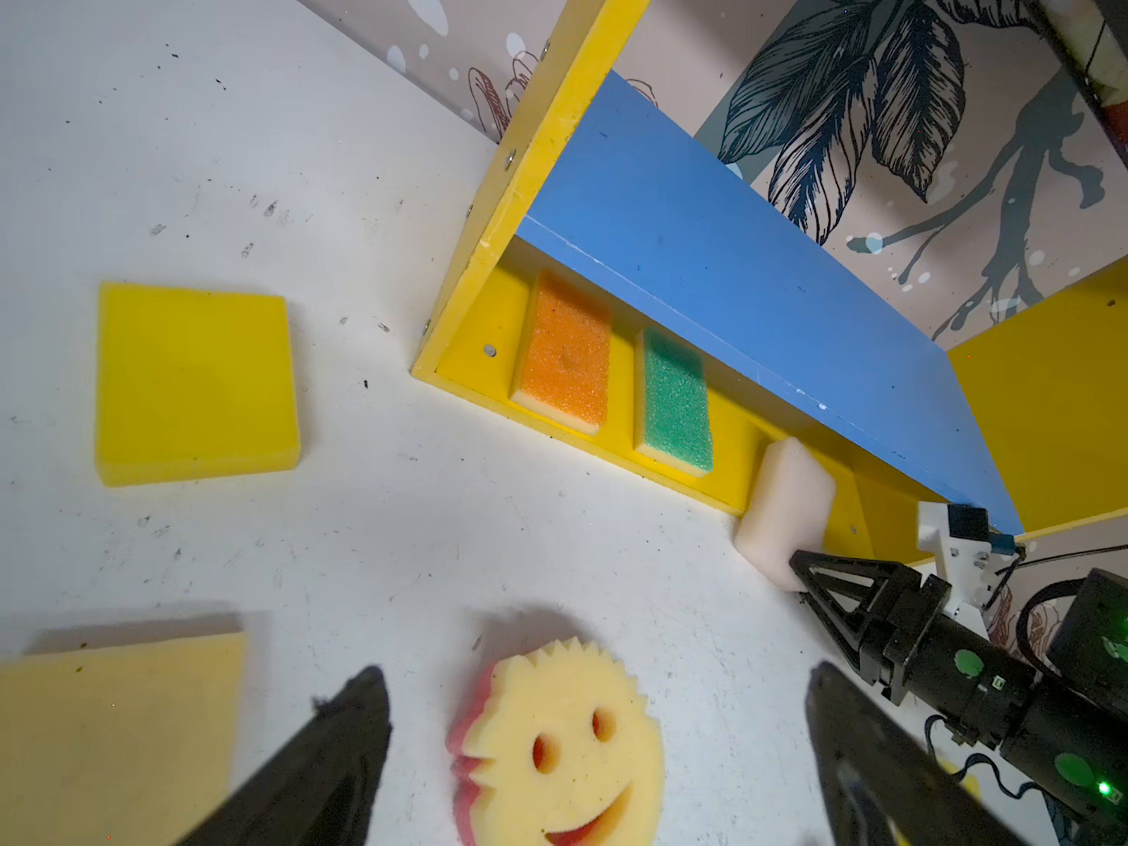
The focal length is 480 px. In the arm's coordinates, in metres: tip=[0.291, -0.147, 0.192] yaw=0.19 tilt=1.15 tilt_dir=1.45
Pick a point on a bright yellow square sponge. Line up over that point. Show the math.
Bright yellow square sponge: at (197, 381)
Where the gripper would land: (366, 728)
Error right in the picture ≈ -0.110 m
Error up in the picture ≈ 0.124 m
Picture right, in the arm's axes = (cos(yaw), sin(yaw)) = (cos(0.19), sin(0.19)) = (0.982, 0.189)
Picture up, in the arm's axes = (-sin(yaw), cos(yaw)) = (-0.189, 0.982)
Move = error right × picture right + error up × picture up = -0.110 × (0.982, 0.189) + 0.124 × (-0.189, 0.982) = (-0.131, 0.101) m
Goal = tip + move = (0.291, -0.147) + (-0.131, 0.101) = (0.160, -0.046) m
Length of the move = √((-0.131)² + 0.101²) = 0.165 m
Lined up already (within 0.02 m)? 0.165 ≥ 0.02, so no
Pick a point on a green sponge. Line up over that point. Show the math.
Green sponge: at (677, 402)
Where the gripper would land: (366, 728)
Error right in the picture ≈ 0.188 m
Error up in the picture ≈ 0.220 m
Picture right, in the arm's axes = (cos(yaw), sin(yaw)) = (cos(0.19), sin(0.19)) = (0.982, 0.189)
Picture up, in the arm's axes = (-sin(yaw), cos(yaw)) = (-0.189, 0.982)
Move = error right × picture right + error up × picture up = 0.188 × (0.982, 0.189) + 0.220 × (-0.189, 0.982) = (0.143, 0.252) m
Goal = tip + move = (0.291, -0.147) + (0.143, 0.252) = (0.434, 0.105) m
Length of the move = √(0.143² + 0.252²) = 0.290 m
Lined up already (within 0.02 m)? 0.290 ≥ 0.02, so no
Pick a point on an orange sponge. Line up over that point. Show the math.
Orange sponge: at (565, 351)
Where the gripper would land: (366, 728)
Error right in the picture ≈ 0.078 m
Error up in the picture ≈ 0.222 m
Picture right, in the arm's axes = (cos(yaw), sin(yaw)) = (cos(0.19), sin(0.19)) = (0.982, 0.189)
Picture up, in the arm's axes = (-sin(yaw), cos(yaw)) = (-0.189, 0.982)
Move = error right × picture right + error up × picture up = 0.078 × (0.982, 0.189) + 0.222 × (-0.189, 0.982) = (0.035, 0.233) m
Goal = tip + move = (0.291, -0.147) + (0.035, 0.233) = (0.326, 0.086) m
Length of the move = √(0.035² + 0.233²) = 0.236 m
Lined up already (within 0.02 m)? 0.236 ≥ 0.02, so no
